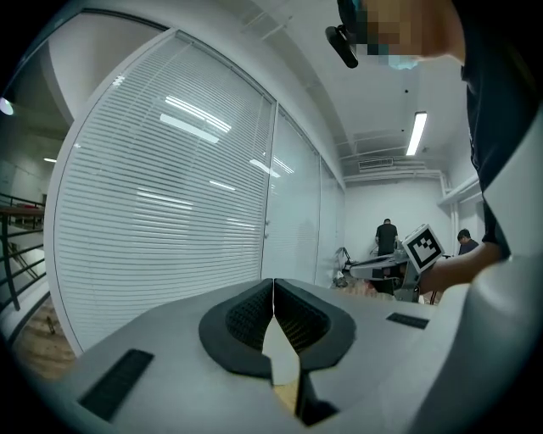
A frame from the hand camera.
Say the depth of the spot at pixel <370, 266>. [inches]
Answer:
9 inches
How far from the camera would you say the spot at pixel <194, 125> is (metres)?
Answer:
0.54 metres
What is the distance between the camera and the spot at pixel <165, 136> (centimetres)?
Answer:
44 centimetres
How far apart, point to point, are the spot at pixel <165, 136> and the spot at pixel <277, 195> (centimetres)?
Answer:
84 centimetres
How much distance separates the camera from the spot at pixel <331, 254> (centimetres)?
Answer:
237 centimetres
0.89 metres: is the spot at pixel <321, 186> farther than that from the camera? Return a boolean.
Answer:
true
